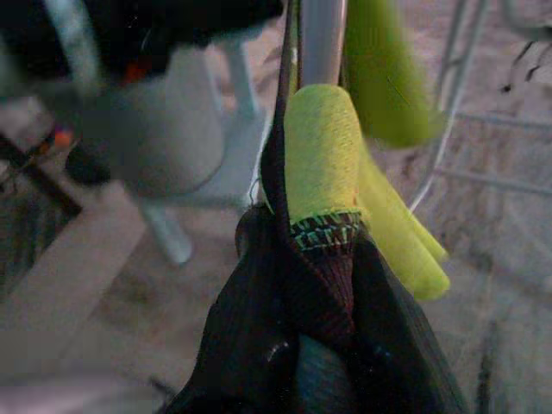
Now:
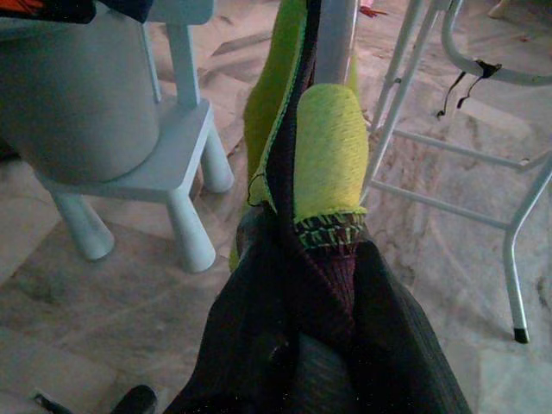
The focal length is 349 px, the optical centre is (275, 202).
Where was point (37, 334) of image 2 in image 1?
[137, 331]
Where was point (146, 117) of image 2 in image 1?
[211, 132]
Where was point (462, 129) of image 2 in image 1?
[537, 101]
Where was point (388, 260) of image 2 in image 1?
[459, 249]
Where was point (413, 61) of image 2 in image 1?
[471, 36]
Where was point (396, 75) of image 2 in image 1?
[453, 54]
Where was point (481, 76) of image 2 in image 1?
[550, 43]
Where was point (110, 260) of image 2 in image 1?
[191, 265]
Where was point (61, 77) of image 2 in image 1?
[141, 107]
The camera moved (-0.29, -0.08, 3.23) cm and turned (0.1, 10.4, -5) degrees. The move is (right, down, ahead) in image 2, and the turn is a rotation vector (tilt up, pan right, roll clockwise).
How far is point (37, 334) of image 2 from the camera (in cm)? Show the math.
In image 1: (137, 331)
Lens distortion: small
With the camera's turn undone = (137, 331) rotated by (-0.1, -10.4, 5) degrees = (45, 328)
Disparity in x = 45 − 37 = 8 px, too small to triangulate
Estimated depth ≈ 77.8 cm
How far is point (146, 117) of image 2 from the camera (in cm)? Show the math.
In image 1: (211, 132)
Lens distortion: small
With the camera's turn undone = (211, 132) rotated by (-0.1, -10.4, 5) degrees = (149, 121)
Disparity in y = 121 − 117 = 4 px, too small to triangulate
Estimated depth ≈ 66.2 cm
